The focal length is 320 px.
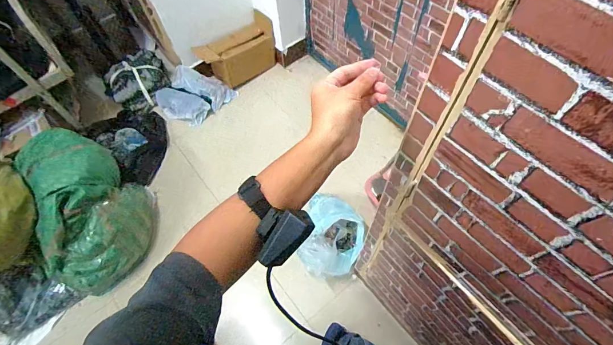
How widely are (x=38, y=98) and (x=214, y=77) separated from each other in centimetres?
83.6

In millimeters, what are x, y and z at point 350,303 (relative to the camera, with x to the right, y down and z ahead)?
(187, 552, 1343)

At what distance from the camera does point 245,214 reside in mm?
359

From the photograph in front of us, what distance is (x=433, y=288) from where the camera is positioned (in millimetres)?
711

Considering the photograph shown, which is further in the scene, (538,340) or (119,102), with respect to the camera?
(119,102)

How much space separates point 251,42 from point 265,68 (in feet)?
0.53

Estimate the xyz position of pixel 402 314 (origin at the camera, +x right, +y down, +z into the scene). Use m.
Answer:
(0.304, 0.453, 1.014)

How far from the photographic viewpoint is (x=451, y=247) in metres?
0.55

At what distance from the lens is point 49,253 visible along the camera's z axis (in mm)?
1222

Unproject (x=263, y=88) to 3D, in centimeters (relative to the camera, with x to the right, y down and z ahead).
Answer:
(-26.1, -50.9, 196.0)

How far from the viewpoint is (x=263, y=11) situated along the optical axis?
5.820 ft

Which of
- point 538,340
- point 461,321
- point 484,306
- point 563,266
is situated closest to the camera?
point 563,266

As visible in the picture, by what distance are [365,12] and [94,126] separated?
1.49 m

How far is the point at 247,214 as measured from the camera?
1.176 feet

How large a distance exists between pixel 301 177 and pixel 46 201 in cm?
129.8

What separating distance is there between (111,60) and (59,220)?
41.61 inches

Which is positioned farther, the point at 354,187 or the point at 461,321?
the point at 354,187

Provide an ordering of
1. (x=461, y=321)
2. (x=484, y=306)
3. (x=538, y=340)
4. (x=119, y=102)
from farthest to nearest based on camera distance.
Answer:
(x=119, y=102) → (x=461, y=321) → (x=484, y=306) → (x=538, y=340)

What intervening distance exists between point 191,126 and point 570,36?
1.78 metres

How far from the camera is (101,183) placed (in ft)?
4.24

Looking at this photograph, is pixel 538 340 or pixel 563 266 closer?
pixel 563 266

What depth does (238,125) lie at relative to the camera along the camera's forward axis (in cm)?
194.9

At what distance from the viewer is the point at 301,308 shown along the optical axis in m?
1.36
